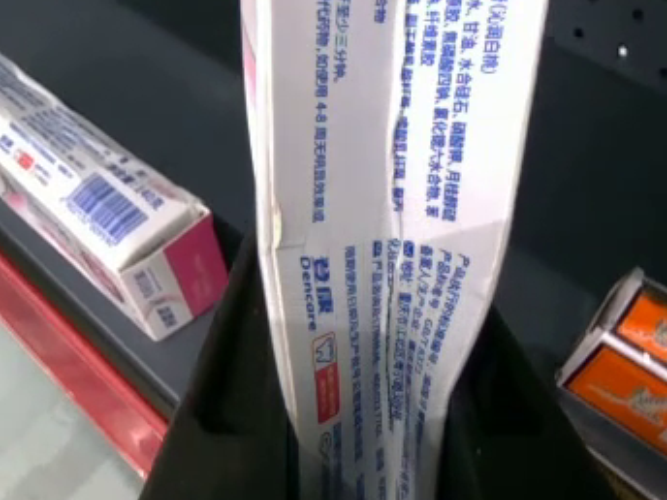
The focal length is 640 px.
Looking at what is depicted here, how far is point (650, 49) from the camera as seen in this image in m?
0.34

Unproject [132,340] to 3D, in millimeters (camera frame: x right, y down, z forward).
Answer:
(-92, 42, 287)

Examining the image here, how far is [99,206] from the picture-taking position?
246mm

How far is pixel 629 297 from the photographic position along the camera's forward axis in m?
0.22

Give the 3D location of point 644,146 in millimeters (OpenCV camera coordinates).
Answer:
(159, -53, 333)

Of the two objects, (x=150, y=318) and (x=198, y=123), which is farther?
(x=198, y=123)

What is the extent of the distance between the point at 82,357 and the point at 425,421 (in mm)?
245

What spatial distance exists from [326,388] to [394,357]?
0.01 m

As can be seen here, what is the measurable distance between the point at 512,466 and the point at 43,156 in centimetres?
24.2

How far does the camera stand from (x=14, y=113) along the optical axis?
272 mm

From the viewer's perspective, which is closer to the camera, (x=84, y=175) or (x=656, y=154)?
(x=84, y=175)

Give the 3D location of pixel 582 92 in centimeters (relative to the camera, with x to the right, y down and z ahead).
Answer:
(13.6, -8.7, 35.5)

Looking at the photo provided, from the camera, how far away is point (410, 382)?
0.08 meters

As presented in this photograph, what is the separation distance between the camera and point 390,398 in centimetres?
8.7

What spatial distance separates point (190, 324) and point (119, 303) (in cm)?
3.4

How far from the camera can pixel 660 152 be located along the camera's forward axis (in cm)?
33.0

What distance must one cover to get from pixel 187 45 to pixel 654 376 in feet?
1.04

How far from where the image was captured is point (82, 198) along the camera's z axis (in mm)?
248

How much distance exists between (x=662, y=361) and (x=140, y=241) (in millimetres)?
185

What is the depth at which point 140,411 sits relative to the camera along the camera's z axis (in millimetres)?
275
